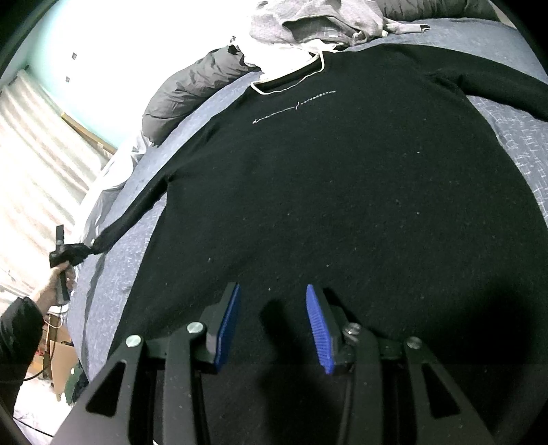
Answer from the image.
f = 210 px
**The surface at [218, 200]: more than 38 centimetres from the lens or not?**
no

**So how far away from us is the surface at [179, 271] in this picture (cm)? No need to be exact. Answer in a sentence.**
The camera is separated from the surface at [179, 271] by 21 centimetres.

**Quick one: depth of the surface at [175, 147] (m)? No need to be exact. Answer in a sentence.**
Seen from the camera, the surface at [175, 147] lies at a depth of 0.59 metres.

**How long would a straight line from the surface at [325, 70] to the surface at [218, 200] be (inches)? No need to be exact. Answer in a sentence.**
Going straight from the surface at [325, 70] to the surface at [218, 200] covers 12 inches.

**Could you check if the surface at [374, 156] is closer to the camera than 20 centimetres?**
yes

